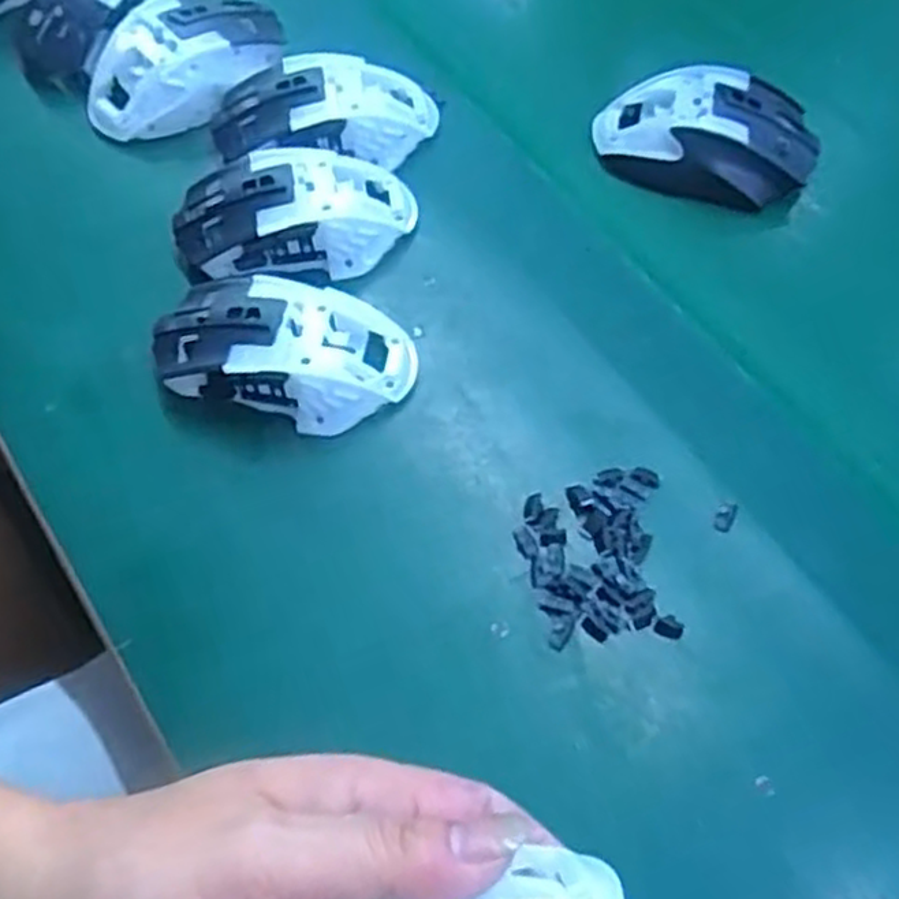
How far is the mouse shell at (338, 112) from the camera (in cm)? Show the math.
Opposite edges: (217, 113), (439, 124)
Actual size ≈ 11.6 cm
Size in the image = √((439 − 217)² + (124 − 113)²) = 222 px
Focal length ≈ 920 px
Distance = focal length × actual size / size in the image = 920 × 11.6 / 222 = 48.1 cm
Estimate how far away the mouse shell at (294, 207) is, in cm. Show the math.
Opposite edges: (173, 216), (419, 213)
Actual size ≈ 12.1 cm
Size in the image = √((419 − 173)² + (216 − 213)²) = 246 px
Distance = focal length × actual size / size in the image = 920 × 12.1 / 246 = 45.3 cm
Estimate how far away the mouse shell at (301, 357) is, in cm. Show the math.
Opposite edges: (161, 318), (410, 392)
Actual size ≈ 11.7 cm
Size in the image = √((410 − 161)² + (392 − 318)²) = 260 px
Distance = focal length × actual size / size in the image = 920 × 11.7 / 260 = 41.4 cm
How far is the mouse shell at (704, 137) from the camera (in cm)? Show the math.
Opposite edges: (594, 116), (816, 164)
Actual size ≈ 12.1 cm
Size in the image = √((816 − 594)² + (164 − 116)²) = 227 px
Distance = focal length × actual size / size in the image = 920 × 12.1 / 227 = 49.0 cm
